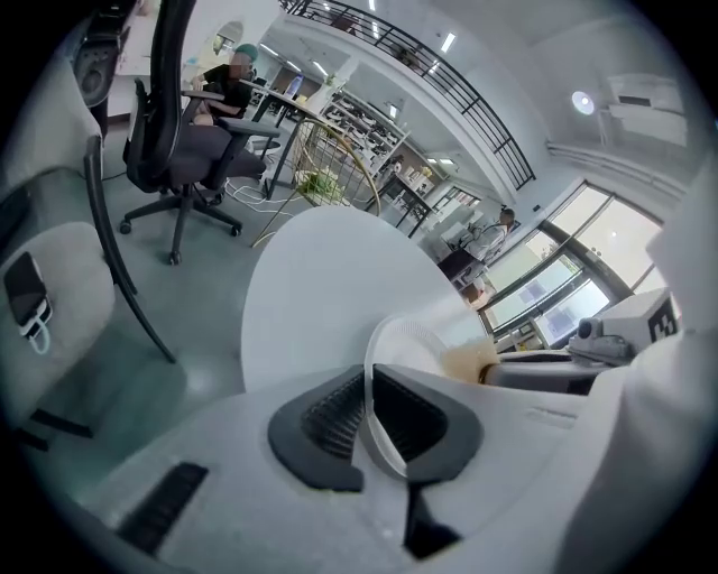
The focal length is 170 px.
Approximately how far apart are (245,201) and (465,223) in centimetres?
492.5

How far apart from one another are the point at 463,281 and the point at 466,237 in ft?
4.63

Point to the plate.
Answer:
[420,338]

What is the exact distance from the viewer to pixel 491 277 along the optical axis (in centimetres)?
344.0

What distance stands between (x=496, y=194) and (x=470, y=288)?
115.55 inches

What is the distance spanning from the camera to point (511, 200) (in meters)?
3.29

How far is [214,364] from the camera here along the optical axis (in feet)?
1.62

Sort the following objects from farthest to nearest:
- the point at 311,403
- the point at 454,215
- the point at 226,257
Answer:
1. the point at 454,215
2. the point at 226,257
3. the point at 311,403

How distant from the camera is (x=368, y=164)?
3800 mm

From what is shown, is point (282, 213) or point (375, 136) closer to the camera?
point (282, 213)

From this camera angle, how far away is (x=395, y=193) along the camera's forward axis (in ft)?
13.23

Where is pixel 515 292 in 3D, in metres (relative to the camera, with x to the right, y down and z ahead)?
(3.140, 0.159, 2.817)

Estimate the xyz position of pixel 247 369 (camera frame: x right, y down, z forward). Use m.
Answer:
(-0.115, 0.085, 0.141)

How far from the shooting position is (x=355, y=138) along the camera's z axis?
3.14 metres

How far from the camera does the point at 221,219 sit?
72.6 centimetres

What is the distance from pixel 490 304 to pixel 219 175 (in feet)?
14.23

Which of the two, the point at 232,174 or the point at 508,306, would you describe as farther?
the point at 508,306

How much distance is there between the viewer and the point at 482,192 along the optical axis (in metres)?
4.39
